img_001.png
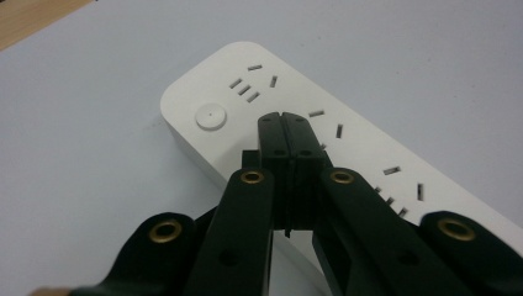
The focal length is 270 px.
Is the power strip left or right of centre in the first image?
right

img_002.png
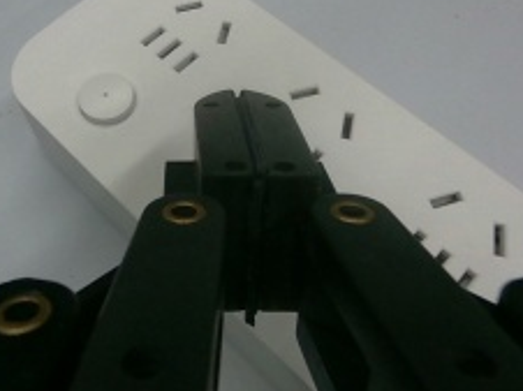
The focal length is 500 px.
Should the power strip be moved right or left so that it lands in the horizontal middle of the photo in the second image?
left

